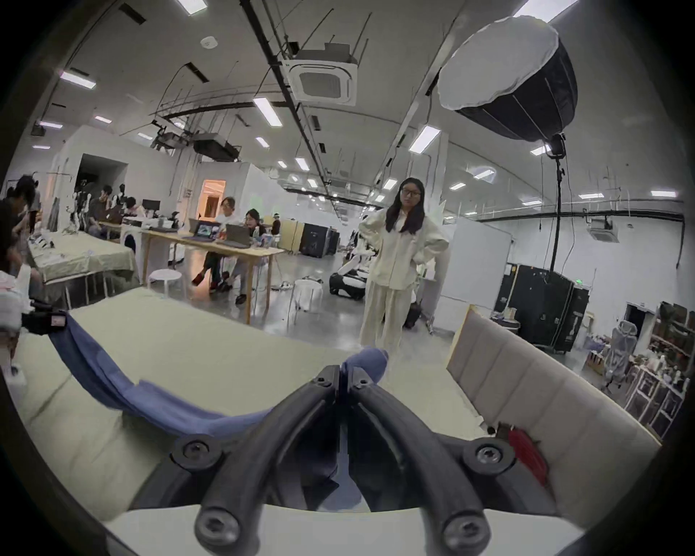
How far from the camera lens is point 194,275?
109.14 inches

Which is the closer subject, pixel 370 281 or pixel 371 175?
pixel 370 281

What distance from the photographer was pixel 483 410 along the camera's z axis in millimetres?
589

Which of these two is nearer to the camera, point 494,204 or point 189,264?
point 189,264

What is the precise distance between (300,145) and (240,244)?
5.91 meters

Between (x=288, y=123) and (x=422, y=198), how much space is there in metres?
6.29

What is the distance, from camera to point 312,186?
7.76m

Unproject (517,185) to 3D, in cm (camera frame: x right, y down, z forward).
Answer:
(615.5, -336.5, 528.4)

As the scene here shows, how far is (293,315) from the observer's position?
7.912 feet

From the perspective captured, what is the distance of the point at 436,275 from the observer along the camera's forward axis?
123.62 inches

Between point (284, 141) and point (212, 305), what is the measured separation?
6.59m

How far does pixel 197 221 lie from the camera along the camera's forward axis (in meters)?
1.84

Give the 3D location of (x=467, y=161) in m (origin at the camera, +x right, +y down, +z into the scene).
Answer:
(3.968, -3.853, 5.341)

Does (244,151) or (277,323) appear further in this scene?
(244,151)

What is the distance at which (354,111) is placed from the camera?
474.3cm

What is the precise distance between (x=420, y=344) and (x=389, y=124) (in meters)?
6.02

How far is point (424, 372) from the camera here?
913 mm

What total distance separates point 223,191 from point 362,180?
5.32 m

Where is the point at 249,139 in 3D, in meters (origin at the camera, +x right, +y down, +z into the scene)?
(-3.554, -5.064, 5.837)

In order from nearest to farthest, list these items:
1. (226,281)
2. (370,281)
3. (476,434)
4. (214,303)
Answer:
1. (476,434)
2. (370,281)
3. (214,303)
4. (226,281)

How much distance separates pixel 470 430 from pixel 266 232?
98.79 inches

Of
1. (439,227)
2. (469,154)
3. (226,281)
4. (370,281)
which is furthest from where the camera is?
(469,154)

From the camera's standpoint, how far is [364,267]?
4.03 meters
